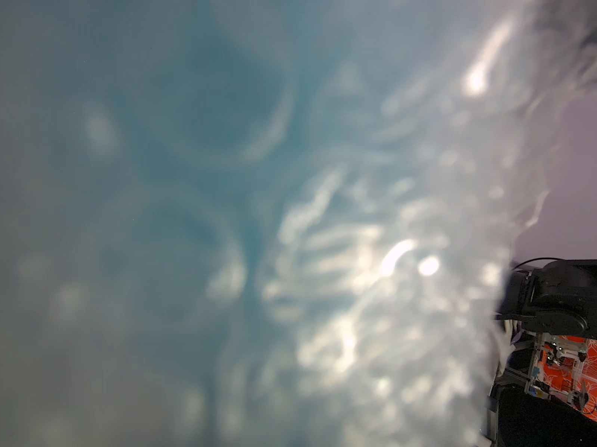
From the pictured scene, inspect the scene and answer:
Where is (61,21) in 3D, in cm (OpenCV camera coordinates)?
(-6.5, -5.2, 7.2)

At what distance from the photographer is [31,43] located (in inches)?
2.72

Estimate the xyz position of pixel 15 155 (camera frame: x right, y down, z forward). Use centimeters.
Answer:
(-7.4, -1.7, 7.0)

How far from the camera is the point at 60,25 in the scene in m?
0.072

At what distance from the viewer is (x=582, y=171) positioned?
45.7 centimetres

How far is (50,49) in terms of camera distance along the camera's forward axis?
0.234 feet

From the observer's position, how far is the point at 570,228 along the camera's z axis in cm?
50.6

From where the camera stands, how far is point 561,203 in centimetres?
49.6

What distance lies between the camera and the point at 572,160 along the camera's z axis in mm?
454

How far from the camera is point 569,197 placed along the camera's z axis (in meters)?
0.487

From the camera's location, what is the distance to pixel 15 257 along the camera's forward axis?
0.240 feet
